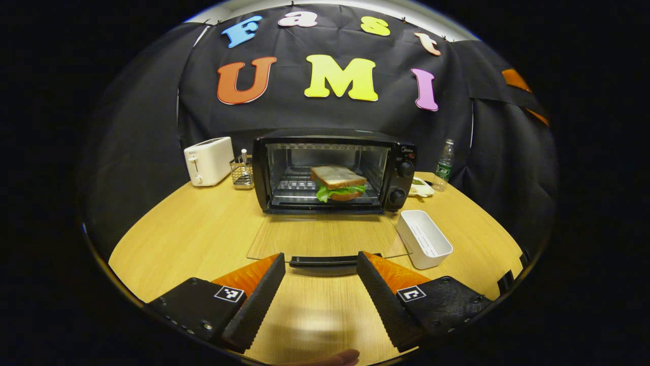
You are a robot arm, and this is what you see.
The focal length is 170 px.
From the look of it, the point at (233, 186) is 47.5cm from the camera.
From the lens, the point at (241, 145) is about 64.5cm away.
In this image, the depth of the point at (392, 201) is roughly 34.1cm.
Looking through the camera, the point at (323, 141) is about 28.6cm away.
In camera coordinates, the point at (249, 237) has a depth of 28.6cm.
